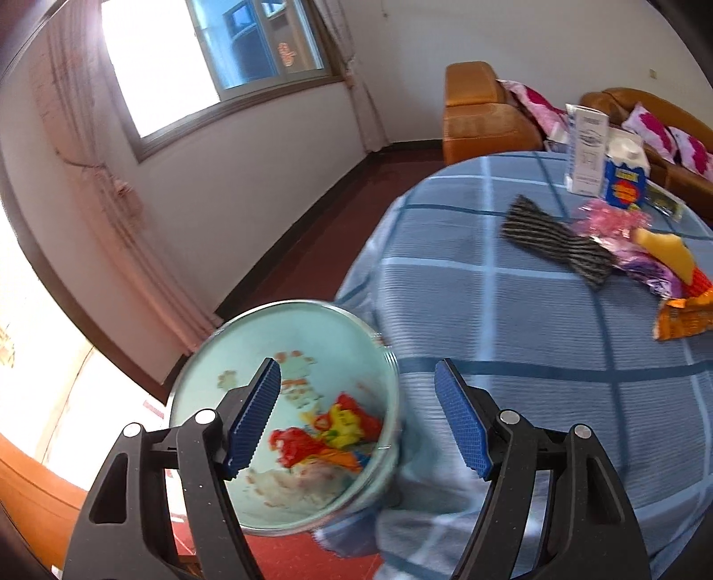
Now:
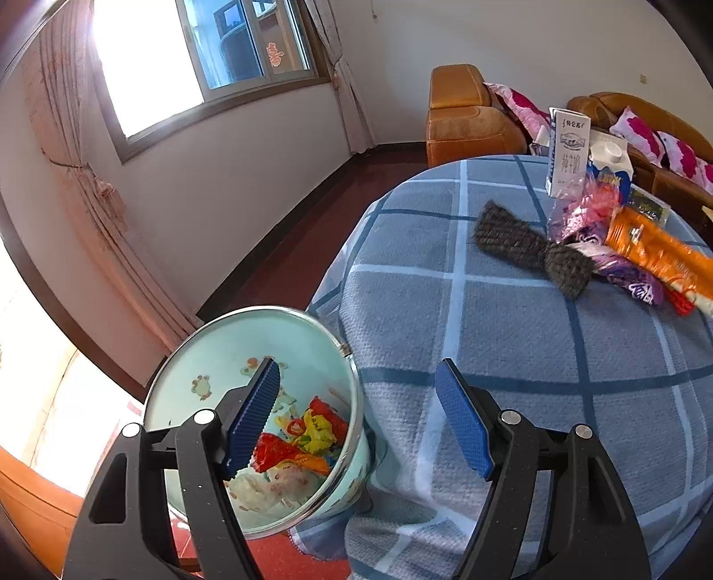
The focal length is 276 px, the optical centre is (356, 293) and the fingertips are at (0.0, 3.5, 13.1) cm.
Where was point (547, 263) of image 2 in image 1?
[573, 256]
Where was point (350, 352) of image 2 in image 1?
[388, 343]
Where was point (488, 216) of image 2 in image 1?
[516, 211]
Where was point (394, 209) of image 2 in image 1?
[421, 204]
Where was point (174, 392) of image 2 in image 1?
[200, 388]
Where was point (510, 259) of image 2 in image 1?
[538, 253]
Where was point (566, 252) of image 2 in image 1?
[590, 246]
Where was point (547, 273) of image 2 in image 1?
[572, 266]
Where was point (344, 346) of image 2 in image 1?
[382, 337]
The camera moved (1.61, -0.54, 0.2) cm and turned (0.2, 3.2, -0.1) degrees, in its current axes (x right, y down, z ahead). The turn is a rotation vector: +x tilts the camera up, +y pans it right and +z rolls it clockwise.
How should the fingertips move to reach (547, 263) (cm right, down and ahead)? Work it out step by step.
In image 1: (573, 256)
Lens distortion: too large to triangulate
Depth by eye ≈ 19.8 cm
Right of the camera ≈ 16.7 cm
Down from the camera ≈ -2.6 cm
From the fingertips = (right, down, depth) - fingertips = (16.7, -2.6, 19.8) - (0.0, 3.5, 13.1) = (16.7, -6.1, 6.7) cm
Is that point where the fingertips would close? no
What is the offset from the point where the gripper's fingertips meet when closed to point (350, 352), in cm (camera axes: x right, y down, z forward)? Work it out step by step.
In image 1: (388, 343)
Lens distortion: small
With the camera's turn undone = (388, 343) rotated by (-0.2, -3.2, 0.1) degrees = (372, 344)
Shift in x = 372 - 350 = 22 px
Pixels from centre = 372 - 356 = 16 px
Depth = (focal length * move right - pixels from centre * move ahead) / shift = (276 * 1.61 - 16 * 0.2) / 22 = (444.36 - 3.2) / 22 = 441.16 / 22 = 20.1 cm
Right of the camera = (x - centre x) * depth / focal length = (350 - 356) * 20.1 / 276 = -0.4 cm
Down from the camera = (y - centre y) * depth / focal length = (352 - 293) * 20.1 / 276 = 4.3 cm
From the fingertips = (right, down, depth) - fingertips = (-0.4, 4.3, 20.1) - (0.0, 3.5, 13.1) = (-0.4, 0.8, 7.0) cm
Is that point where the fingertips would close? no
